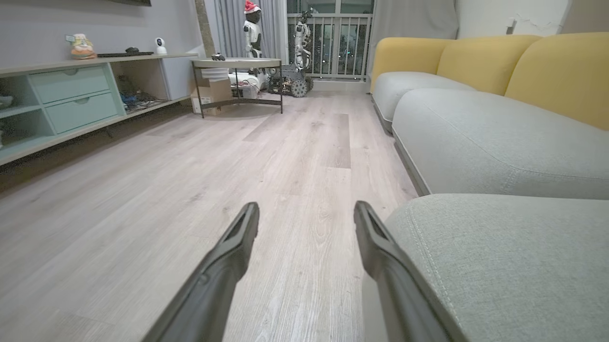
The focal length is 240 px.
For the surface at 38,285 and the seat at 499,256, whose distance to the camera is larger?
The surface at 38,285
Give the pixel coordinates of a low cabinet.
71,95
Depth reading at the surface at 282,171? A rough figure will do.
1.3 meters
